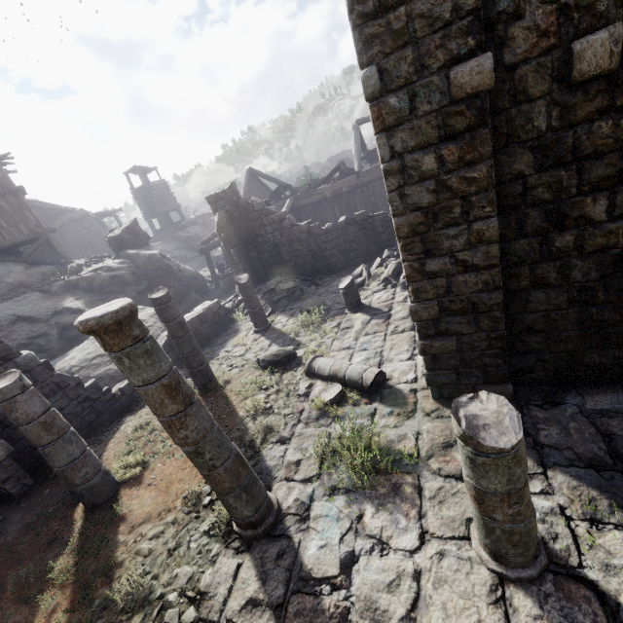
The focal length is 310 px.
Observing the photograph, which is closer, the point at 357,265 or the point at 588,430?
the point at 588,430

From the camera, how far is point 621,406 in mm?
4699

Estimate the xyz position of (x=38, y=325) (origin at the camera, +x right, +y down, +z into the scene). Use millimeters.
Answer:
(-12813, 662, 14617)

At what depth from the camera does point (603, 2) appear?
319 centimetres

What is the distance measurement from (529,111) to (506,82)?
44cm

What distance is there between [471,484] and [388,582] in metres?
1.79

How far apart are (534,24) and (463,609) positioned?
249 inches

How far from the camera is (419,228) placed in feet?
14.5

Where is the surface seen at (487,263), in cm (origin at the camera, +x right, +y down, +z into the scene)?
(248, -68, 440)

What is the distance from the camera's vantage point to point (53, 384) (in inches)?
309

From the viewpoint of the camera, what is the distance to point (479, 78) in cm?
342

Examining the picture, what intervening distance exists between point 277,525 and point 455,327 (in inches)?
164

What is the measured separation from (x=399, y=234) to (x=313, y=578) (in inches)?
187

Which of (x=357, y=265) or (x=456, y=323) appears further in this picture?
(x=357, y=265)

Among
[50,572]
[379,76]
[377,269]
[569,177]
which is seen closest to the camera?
[379,76]

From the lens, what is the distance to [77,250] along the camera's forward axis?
3478cm

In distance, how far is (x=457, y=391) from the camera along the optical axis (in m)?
5.70

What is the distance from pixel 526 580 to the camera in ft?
10.9

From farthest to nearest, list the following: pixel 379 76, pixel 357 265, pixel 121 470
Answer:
pixel 357 265
pixel 121 470
pixel 379 76

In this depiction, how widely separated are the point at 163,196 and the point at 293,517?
4618 cm

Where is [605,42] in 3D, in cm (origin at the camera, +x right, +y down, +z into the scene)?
(305, -279, 323)

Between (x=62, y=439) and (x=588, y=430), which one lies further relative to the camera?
(x=62, y=439)

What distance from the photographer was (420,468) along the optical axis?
4840mm
